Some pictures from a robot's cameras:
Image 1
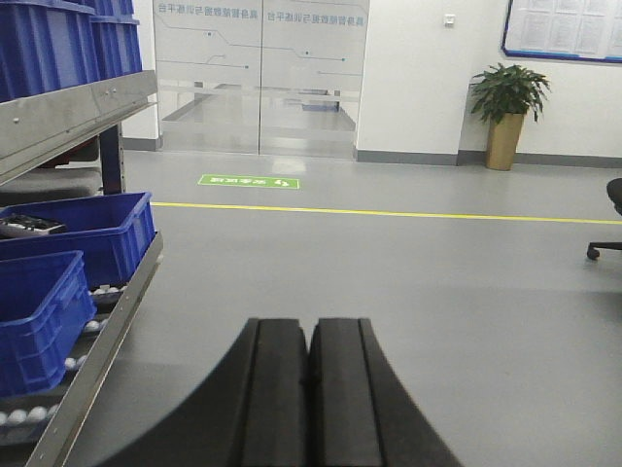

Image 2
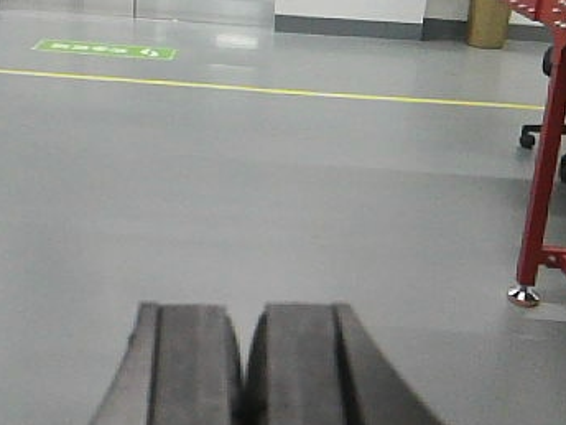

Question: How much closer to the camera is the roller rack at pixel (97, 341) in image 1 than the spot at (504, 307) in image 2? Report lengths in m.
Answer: 1.06 m

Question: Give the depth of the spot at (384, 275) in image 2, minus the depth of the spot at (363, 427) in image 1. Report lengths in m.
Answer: 2.11 m

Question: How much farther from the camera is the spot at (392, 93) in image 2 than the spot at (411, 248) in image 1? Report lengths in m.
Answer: 1.34 m

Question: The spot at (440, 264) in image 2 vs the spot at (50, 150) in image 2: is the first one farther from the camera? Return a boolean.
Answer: False

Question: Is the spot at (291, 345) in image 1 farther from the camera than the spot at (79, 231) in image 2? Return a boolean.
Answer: False

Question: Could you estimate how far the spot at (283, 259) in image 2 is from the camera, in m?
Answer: 2.22 m

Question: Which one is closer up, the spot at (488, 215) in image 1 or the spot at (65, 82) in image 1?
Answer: The spot at (65, 82) in image 1

